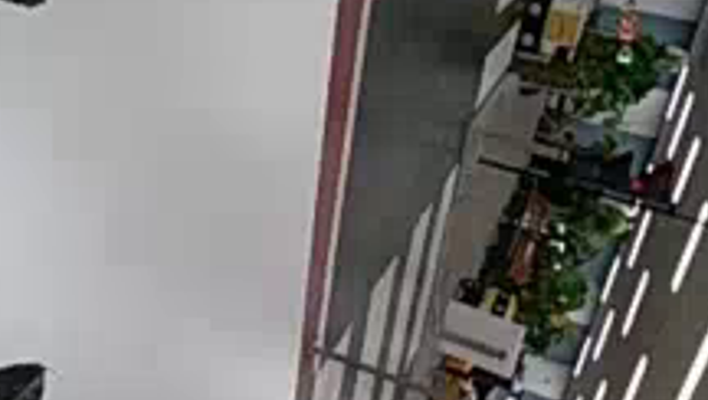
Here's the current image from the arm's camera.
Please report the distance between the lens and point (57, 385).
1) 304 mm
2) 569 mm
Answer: 1)
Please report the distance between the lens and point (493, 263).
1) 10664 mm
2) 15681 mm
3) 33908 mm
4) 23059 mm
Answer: 1)
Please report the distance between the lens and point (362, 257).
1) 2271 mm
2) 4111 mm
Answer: 2)
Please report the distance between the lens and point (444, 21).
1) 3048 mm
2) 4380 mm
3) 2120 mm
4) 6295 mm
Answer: 2)
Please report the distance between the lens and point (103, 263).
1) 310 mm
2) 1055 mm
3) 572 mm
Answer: 1)
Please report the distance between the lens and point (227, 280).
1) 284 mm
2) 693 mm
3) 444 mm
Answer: 3)
